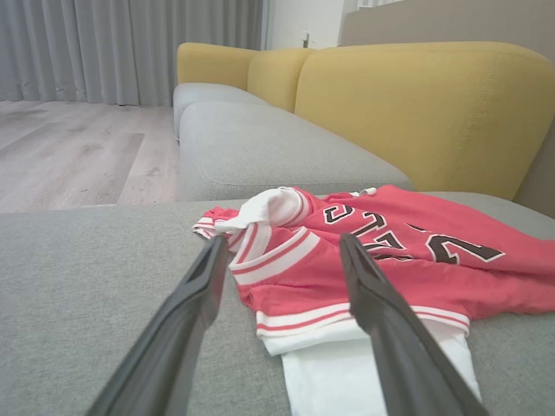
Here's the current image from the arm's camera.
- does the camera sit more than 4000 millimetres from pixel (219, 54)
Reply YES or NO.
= NO
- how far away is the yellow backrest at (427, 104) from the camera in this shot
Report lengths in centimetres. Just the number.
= 73.3
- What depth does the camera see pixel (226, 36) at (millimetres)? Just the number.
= 3155
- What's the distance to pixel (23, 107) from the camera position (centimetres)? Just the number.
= 252.3
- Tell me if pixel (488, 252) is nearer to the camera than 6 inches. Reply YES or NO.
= NO
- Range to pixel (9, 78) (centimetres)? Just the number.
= 271.8
